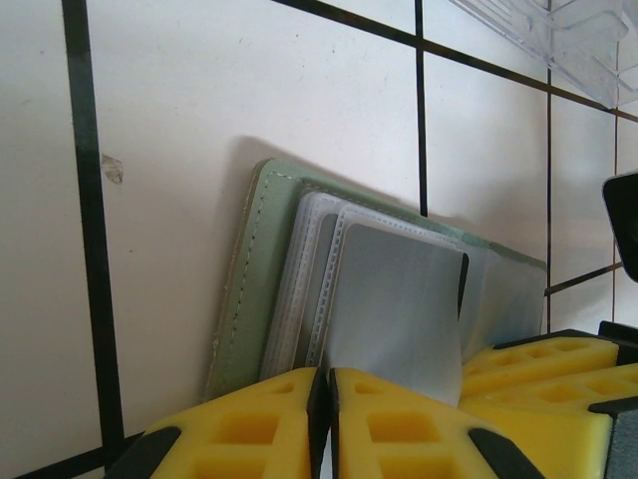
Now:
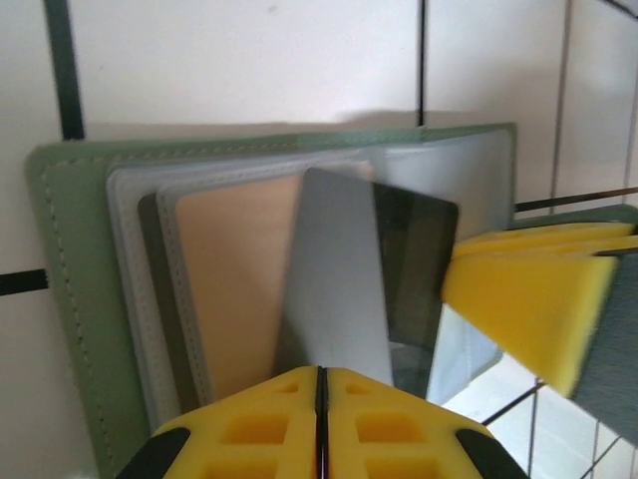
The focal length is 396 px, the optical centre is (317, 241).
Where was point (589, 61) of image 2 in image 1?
[571, 155]
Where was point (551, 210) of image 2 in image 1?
[548, 298]
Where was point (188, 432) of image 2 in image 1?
on the gripper
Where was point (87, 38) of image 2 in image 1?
[117, 227]
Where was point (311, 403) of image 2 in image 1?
on the gripper
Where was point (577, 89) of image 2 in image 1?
[563, 182]
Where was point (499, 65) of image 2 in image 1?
[492, 175]
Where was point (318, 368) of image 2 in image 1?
on the gripper
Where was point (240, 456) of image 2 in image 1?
on the gripper
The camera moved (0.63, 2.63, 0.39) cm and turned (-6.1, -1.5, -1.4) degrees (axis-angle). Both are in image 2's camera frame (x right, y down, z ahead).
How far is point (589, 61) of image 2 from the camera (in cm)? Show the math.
Match in image 1: (571, 155)
Lens distortion: small
Corrected for the turn = (571, 155) rotated by (6.1, 1.5, 1.4) degrees = (596, 114)
Disparity in y = 114 − 61 = 53 px
Pixels from centre = 114 − 241 = -127 px
Depth = (focal length × move down − pixels from centre × move ahead) ÷ disparity = (396 × 2.63 − (-127) × 0.39) ÷ 53 = (1041.48 − (-49.53)) ÷ 53 = 1091.01 ÷ 53 = 20.6 cm
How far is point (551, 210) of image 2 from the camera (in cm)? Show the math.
Match in image 1: (548, 298)
Lens distortion: small
Corrected for the turn = (548, 298) rotated by (6.1, 1.5, 1.4) degrees = (559, 262)
Disparity in y = 262 − 210 = 52 px
Pixels from centre = 262 − 241 = 21 px
Depth = (focal length × move down − pixels from centre × move ahead) ÷ disparity = (396 × 2.63 − 21 × 0.39) ÷ 52 = (1041.48 − 8.19) ÷ 52 = 1033.29 ÷ 52 = 19.9 cm
